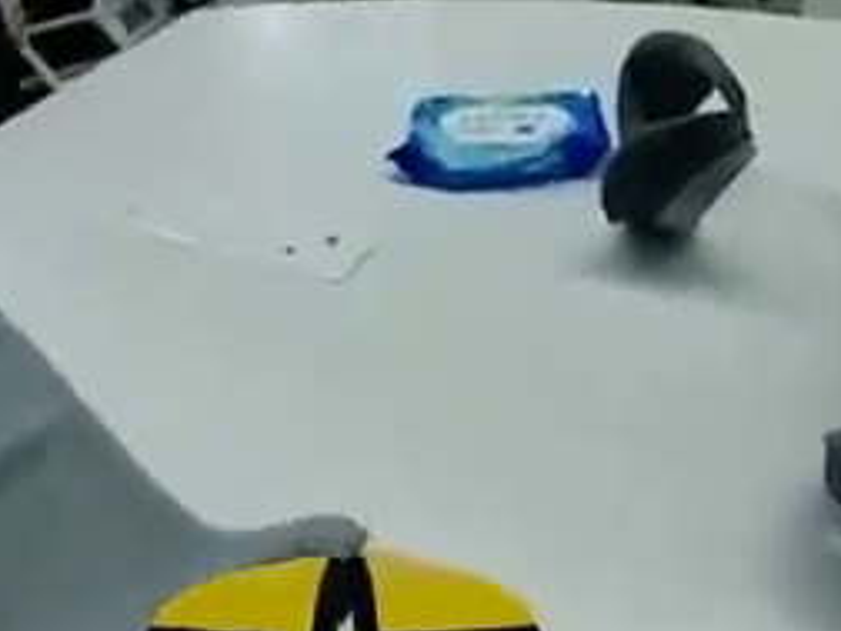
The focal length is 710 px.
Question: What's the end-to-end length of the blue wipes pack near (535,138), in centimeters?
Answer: 16.9 centimeters

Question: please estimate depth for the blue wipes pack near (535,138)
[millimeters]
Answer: 547 millimeters

